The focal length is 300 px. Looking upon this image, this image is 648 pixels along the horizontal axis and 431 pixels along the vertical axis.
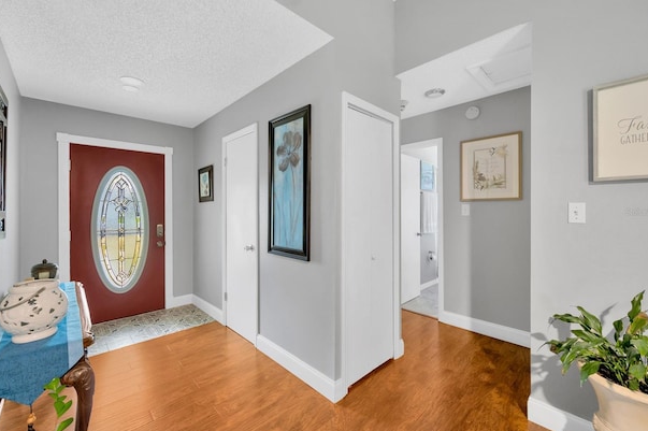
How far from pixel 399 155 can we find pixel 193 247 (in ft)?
9.77

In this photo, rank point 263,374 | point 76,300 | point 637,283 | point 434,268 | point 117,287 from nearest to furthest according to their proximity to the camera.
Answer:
1. point 637,283
2. point 76,300
3. point 263,374
4. point 117,287
5. point 434,268

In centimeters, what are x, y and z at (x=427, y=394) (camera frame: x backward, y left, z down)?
(-209, -71, 123)

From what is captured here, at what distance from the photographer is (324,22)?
1.93 m

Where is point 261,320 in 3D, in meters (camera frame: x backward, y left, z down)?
(-2.73, 0.57, 0.95)

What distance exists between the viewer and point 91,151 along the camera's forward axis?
10.8 ft

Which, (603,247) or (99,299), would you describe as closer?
(603,247)

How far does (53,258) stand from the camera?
3.03 metres

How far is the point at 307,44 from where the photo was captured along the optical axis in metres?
2.07

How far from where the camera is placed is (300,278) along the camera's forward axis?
7.56 ft

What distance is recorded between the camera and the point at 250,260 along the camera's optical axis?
288cm

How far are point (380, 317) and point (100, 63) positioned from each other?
2.94 meters

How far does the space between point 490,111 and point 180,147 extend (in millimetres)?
3691

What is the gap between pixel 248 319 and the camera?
2.92m

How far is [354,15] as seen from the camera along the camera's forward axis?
2129 millimetres

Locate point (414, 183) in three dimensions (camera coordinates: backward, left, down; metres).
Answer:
(-4.20, -1.26, -0.45)

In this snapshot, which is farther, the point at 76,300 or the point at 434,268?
the point at 434,268

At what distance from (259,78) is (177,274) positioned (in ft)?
8.94

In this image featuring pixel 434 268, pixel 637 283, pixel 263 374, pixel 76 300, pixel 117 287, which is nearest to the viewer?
pixel 637 283

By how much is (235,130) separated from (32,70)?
63.2 inches

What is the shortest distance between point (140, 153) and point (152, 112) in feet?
1.81

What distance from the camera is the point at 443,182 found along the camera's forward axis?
3.34 m
